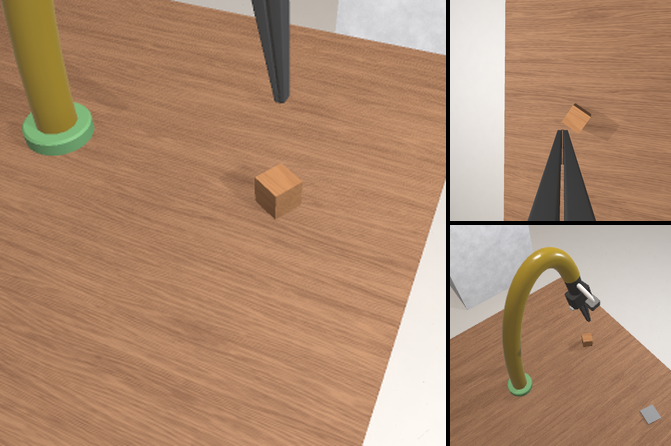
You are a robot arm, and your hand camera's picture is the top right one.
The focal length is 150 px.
distance from fingertips to the block: 0.11 metres
